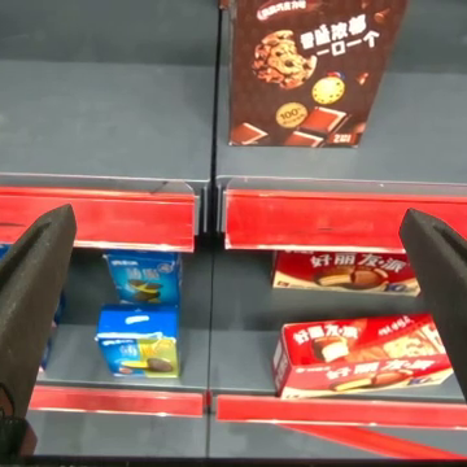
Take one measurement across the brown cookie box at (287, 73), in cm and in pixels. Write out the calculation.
Physical size ≈ 9.7 cm
Endpoints: (231, 73), (383, 73)
Apparent size = 383 − 231 = 152 px
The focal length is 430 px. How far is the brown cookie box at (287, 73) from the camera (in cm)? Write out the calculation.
Distance = focal length × physical size / apparent size = 430 × 9.7 / 152 = 27.4 cm
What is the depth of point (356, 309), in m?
0.67
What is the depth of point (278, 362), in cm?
57.3
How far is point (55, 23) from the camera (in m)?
0.41
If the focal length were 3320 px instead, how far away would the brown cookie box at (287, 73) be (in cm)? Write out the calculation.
Distance = focal length × physical size / apparent size = 3320 × 9.7 / 152 = 211.9 cm
